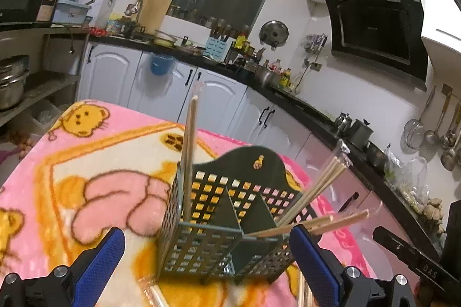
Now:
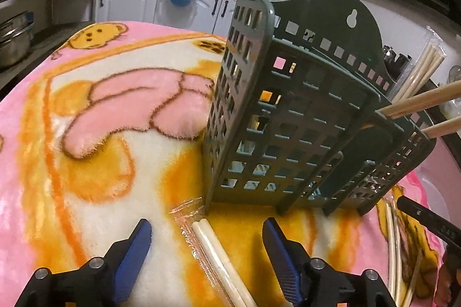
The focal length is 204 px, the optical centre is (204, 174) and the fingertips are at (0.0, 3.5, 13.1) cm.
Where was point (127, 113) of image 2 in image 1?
[112, 214]
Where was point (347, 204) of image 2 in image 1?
[255, 276]
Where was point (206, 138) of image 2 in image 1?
[160, 235]
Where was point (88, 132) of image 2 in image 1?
[88, 226]
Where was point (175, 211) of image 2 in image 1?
[140, 280]
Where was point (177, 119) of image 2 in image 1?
[143, 221]
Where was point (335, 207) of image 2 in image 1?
[242, 279]
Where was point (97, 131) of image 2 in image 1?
[94, 227]
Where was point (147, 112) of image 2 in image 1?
[124, 214]
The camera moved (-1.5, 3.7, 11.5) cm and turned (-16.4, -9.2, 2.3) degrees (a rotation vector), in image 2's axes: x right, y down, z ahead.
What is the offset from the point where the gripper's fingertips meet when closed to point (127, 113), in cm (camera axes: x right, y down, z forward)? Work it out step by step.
Same point in image 1: (112, 214)
Lens distortion: too large to triangulate
Depth by eye ~ 17.3 cm
Right of the camera ~ -7.1 cm
Down from the camera ~ -5.7 cm
Offset = (right, down, depth) - fingertips = (-7.1, -5.7, 17.3) - (0.0, 3.5, 13.1) = (-7.1, -9.2, 4.2) cm
Between the fingers? no
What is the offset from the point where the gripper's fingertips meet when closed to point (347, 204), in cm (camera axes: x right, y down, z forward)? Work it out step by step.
Same point in image 1: (255, 276)
Lens distortion: too large to triangulate
Depth by eye ~ 15.3 cm
Right of the camera ~ 13.3 cm
Down from the camera ~ 2.7 cm
Offset = (right, down, depth) - fingertips = (13.3, 2.7, 15.3) - (0.0, 3.5, 13.1) = (13.3, -0.8, 2.2) cm
Between the fingers? no
